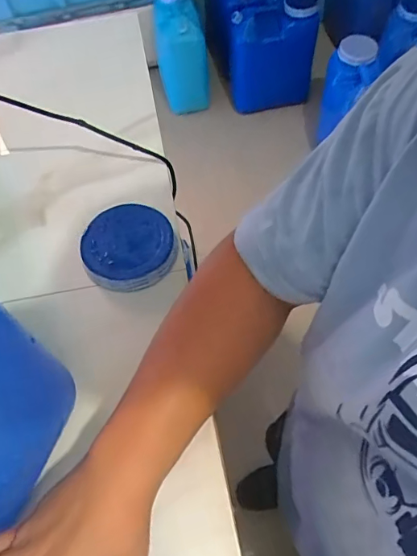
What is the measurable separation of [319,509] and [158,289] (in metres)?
0.297

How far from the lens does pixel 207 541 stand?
0.449m

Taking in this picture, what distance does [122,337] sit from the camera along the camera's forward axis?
1.835 feet

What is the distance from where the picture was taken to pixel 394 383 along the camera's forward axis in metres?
0.272

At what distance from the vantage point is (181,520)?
0.455m

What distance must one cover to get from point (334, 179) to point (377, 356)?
11.4cm

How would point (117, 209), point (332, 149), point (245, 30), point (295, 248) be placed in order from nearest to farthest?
1. point (332, 149)
2. point (295, 248)
3. point (117, 209)
4. point (245, 30)

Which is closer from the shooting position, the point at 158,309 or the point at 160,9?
the point at 158,309

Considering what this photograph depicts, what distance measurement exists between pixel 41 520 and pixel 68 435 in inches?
6.95

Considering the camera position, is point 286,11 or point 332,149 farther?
point 286,11

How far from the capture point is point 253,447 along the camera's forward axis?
49.19 inches

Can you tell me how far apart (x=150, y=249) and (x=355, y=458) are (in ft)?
1.092

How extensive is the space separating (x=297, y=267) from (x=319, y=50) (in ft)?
5.885

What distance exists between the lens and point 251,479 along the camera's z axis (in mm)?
1269

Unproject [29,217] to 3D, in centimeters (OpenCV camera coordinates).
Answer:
(-25.5, -8.6, 65.9)

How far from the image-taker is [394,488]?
0.329 m

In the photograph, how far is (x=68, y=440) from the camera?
50.1 centimetres

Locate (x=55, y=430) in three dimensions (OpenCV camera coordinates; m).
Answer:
(-0.147, 0.146, 0.451)

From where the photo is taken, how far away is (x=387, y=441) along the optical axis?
28.8 cm

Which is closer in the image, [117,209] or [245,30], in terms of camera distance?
[117,209]

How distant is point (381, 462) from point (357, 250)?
157 mm

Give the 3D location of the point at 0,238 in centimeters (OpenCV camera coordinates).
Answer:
(-28.4, -5.4, 63.2)

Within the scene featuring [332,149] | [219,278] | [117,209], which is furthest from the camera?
[117,209]
